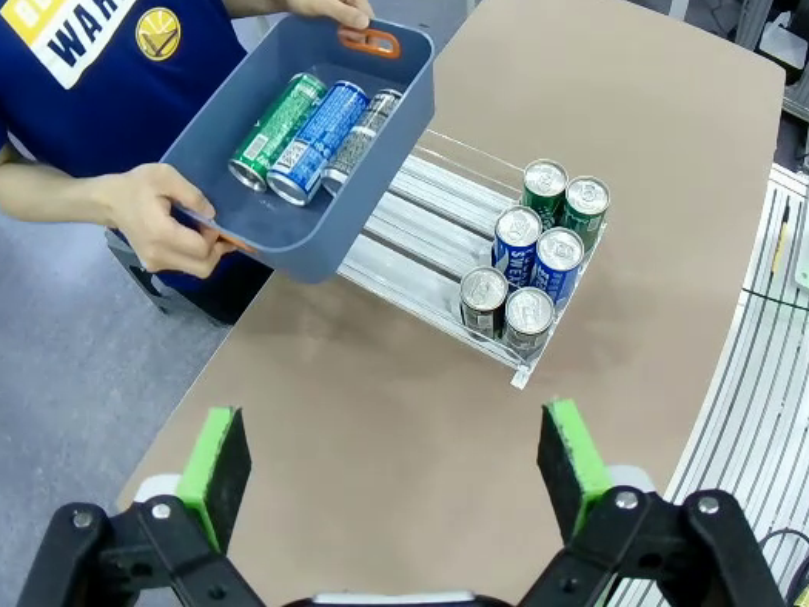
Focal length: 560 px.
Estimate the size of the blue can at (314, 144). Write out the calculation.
True size ≈ 14.8 cm
Edge pixels: (282, 198), (351, 83)
Apparent size = √((351 - 282)² + (198 - 83)²) = 134 px
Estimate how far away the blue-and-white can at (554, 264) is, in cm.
61.0
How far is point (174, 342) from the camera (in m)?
1.735
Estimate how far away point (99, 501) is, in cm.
148.8
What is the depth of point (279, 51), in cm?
62.9
